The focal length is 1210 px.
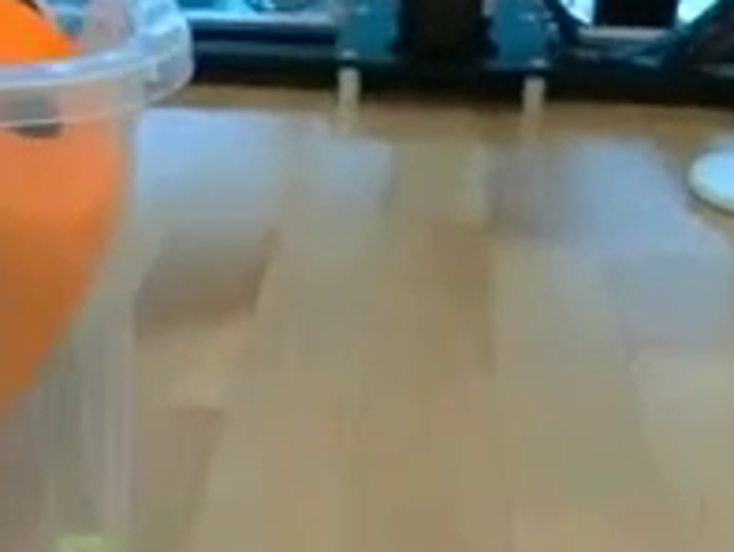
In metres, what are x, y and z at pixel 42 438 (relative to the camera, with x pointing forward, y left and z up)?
(0.312, 0.085, -0.043)

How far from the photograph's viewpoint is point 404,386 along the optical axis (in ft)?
1.600

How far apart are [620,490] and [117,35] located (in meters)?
0.240

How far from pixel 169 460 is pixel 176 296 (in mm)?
134

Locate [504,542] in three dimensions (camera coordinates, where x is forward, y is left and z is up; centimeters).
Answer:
(39.8, -4.6, -8.9)

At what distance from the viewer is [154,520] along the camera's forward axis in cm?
39.5

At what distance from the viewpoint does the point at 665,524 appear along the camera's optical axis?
41.4 centimetres

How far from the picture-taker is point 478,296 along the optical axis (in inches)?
22.43

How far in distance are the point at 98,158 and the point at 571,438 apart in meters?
0.246

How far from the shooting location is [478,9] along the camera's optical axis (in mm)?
852

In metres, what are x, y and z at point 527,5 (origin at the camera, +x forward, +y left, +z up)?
(0.920, -0.117, 0.197)

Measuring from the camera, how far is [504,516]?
1.351 ft

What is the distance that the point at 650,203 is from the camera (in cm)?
69.2

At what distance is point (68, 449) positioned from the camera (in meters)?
0.317

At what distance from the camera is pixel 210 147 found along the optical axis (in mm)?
725
